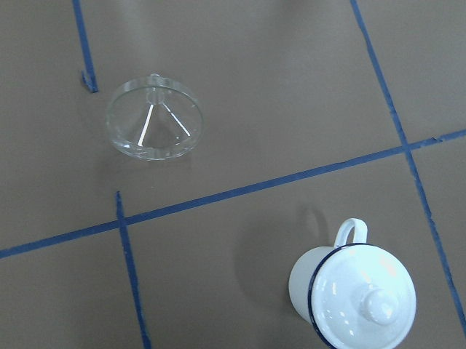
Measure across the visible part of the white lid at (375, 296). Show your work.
Real span ≈ 10.6 cm
Opposite edges: (310, 296), (415, 296)
Span in pixels = 415 - 310 = 105 px
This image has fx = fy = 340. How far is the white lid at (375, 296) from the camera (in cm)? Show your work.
Distance = focal length × real span / span in pixels = 340 × 10.6 / 105 = 34.3 cm
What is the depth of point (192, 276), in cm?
41.9
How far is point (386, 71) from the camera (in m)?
0.50
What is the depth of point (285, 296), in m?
0.43
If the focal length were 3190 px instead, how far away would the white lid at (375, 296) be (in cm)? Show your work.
Distance = focal length × real span / span in pixels = 3190 × 10.6 / 105 = 322.0 cm
